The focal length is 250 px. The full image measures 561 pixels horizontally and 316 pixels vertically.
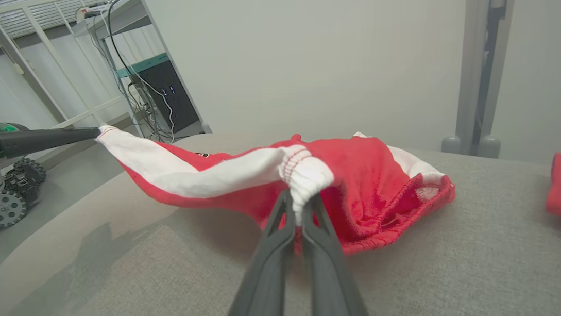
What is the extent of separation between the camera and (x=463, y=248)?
193 mm

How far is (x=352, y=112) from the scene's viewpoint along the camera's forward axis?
0.68 meters

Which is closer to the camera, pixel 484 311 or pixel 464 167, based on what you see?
pixel 484 311

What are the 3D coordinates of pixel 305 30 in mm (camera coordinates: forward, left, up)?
(643, -61, 313)

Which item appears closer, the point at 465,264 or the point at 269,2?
the point at 465,264

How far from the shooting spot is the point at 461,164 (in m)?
0.29

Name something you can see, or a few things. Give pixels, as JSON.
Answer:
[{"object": "gathered white cuff", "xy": [306, 171]}]

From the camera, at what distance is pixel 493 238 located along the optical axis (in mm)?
193

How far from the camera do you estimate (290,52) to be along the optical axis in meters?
0.70

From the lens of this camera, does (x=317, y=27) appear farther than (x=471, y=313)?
Yes

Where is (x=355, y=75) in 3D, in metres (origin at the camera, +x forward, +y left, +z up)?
(0.624, -0.183, 0.201)

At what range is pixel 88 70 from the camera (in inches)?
85.34

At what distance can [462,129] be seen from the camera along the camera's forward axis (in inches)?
21.26

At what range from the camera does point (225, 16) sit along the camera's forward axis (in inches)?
30.36

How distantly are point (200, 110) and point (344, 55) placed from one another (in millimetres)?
721

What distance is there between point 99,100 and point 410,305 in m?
2.72

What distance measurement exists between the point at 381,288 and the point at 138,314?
0.22 meters

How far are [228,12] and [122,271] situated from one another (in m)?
0.72
